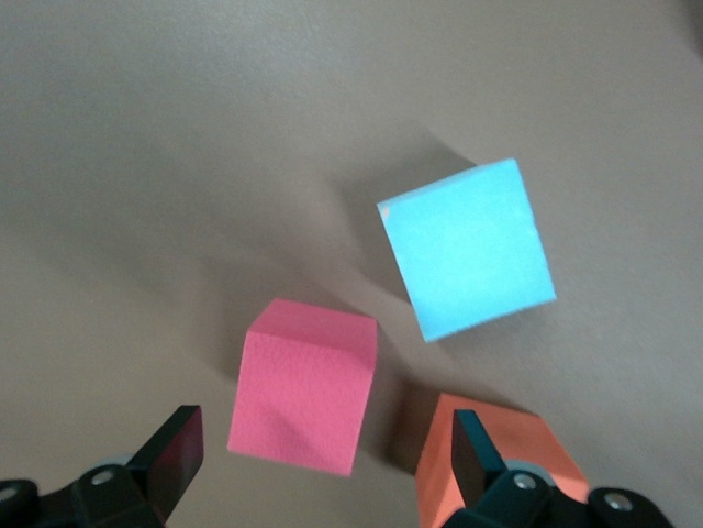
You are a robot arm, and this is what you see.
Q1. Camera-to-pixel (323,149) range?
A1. around 23.1 centimeters

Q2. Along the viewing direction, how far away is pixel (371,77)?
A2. around 22.4 centimeters

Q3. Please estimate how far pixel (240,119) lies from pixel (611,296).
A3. around 22.8 centimeters

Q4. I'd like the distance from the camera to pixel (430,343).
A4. around 24.6 centimeters

